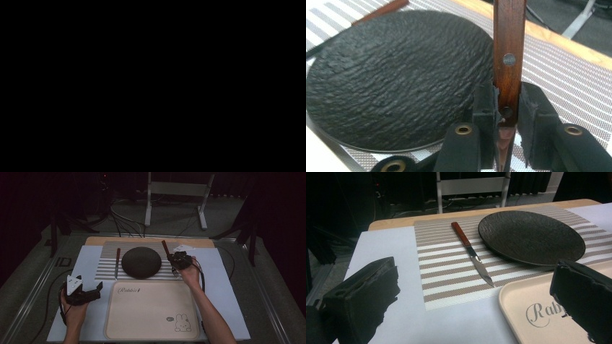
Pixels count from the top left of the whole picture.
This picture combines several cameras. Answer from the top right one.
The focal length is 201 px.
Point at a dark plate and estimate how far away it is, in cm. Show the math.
Position in the image: (398, 79)
Edges: (306, 81), (481, 81)
Apparent span = 481 - 306 = 175 px
Real span ≈ 18.0 cm
Depth = focal length * real span / apparent span = 201 * 18.0 / 175 = 20.7 cm
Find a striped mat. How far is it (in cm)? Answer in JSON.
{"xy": [576, 89], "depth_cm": 25.0}
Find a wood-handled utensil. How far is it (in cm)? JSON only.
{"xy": [510, 48], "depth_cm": 8.0}
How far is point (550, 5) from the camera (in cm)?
155.5
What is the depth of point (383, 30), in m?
0.27
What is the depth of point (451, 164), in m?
0.06
